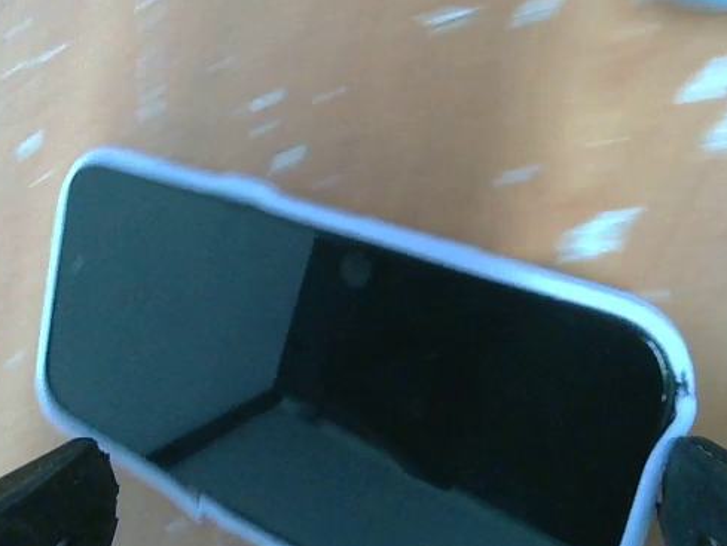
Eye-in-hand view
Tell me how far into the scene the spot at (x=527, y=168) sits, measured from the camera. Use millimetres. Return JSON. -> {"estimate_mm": 114}
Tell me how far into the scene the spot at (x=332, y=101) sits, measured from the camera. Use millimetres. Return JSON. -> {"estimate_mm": 132}
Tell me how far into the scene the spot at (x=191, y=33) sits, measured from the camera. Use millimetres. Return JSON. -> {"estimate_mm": 148}
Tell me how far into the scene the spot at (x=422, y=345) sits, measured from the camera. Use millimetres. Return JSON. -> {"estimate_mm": 123}
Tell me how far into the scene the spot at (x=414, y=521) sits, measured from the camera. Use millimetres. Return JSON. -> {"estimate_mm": 125}
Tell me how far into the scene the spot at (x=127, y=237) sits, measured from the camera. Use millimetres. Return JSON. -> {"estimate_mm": 148}
